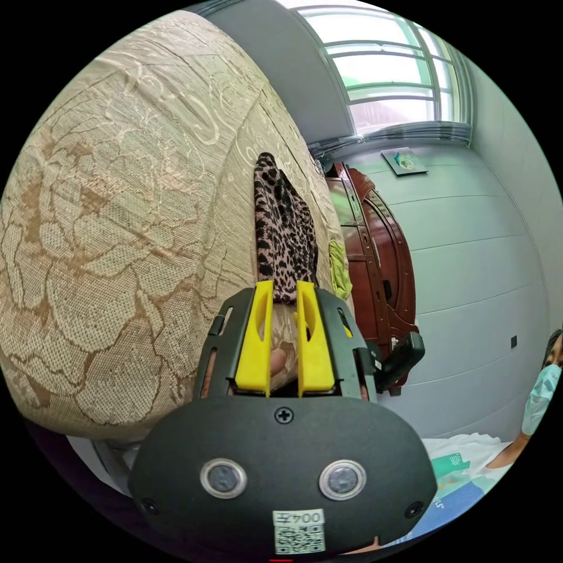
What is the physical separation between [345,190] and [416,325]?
5.091 ft

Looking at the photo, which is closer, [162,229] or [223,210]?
[162,229]

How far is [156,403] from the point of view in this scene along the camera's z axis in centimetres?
10.1

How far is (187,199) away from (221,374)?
0.201 meters

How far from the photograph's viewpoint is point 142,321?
4.22 inches

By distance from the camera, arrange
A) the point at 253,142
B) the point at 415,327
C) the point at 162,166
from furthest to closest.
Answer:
the point at 415,327
the point at 253,142
the point at 162,166

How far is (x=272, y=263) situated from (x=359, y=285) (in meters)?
1.119

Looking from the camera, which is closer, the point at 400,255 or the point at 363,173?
the point at 400,255

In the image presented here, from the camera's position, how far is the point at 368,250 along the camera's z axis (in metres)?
1.327

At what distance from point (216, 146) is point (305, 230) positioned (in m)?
0.381

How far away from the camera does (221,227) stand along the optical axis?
0.227 m

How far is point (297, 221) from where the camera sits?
48.7cm

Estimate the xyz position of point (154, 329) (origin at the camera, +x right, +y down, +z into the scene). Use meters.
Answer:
(-0.115, 0.037, 0.116)

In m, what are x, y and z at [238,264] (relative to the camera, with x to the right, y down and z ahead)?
(-0.073, -0.035, 0.250)

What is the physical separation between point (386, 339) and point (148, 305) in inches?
54.98

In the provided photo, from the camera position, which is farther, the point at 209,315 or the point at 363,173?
the point at 363,173

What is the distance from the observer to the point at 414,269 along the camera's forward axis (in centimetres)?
131.4

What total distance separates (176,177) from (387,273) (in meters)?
1.586

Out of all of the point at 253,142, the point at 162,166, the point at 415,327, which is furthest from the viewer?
the point at 415,327

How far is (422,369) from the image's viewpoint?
1051 millimetres

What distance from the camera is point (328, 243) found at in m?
1.197

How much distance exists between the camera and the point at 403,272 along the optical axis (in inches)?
50.40

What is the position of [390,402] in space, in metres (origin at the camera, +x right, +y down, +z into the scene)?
(0.934, 1.016, 1.079)
